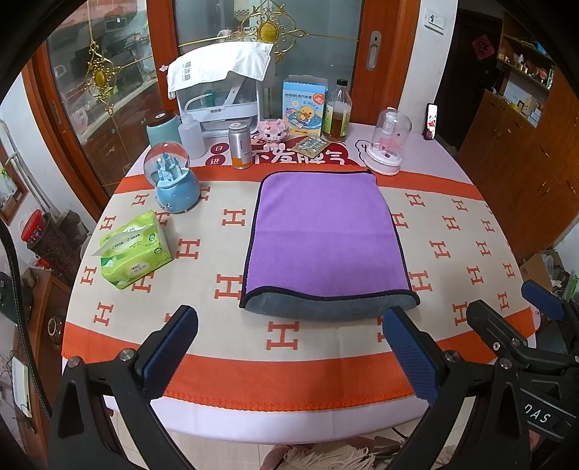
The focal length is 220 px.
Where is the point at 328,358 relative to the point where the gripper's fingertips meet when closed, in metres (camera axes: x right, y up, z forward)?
(0.060, -0.133, 0.165)

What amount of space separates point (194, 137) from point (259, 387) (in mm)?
591

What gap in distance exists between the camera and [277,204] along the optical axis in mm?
454

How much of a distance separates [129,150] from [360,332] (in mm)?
1899

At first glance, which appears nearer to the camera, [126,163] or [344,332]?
[344,332]

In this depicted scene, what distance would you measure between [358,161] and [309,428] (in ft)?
2.04

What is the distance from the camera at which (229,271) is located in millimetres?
373

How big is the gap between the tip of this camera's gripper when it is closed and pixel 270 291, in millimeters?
198

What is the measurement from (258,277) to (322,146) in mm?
438

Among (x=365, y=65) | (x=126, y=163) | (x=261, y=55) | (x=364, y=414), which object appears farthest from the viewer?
(x=126, y=163)

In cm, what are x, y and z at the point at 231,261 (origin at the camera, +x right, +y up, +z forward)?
(-10.0, -3.0, 38.3)

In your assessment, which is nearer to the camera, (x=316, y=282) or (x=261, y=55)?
(x=316, y=282)

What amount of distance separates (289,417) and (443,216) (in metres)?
0.56

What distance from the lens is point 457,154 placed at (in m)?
1.75

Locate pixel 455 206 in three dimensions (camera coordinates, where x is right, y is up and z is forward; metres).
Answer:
(0.473, 0.109, 0.492)

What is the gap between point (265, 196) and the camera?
46.6 centimetres

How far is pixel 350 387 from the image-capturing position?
0.27m

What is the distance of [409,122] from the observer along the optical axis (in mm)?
432

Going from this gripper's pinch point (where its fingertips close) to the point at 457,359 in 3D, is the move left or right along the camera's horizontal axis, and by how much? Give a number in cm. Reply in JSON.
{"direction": "right", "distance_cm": 6.8}

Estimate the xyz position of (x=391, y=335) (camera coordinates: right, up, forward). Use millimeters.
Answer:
(54, -47, 100)

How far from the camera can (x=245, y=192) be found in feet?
1.58

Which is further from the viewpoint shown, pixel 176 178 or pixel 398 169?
pixel 398 169

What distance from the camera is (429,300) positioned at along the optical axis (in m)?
0.34

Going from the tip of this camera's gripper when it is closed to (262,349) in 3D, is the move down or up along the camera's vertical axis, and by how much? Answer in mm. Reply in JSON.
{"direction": "down", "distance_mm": 119}

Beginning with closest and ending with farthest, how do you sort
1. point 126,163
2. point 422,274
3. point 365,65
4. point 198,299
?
point 198,299 → point 422,274 → point 365,65 → point 126,163

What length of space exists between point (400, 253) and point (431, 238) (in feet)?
0.35

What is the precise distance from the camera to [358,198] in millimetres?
473
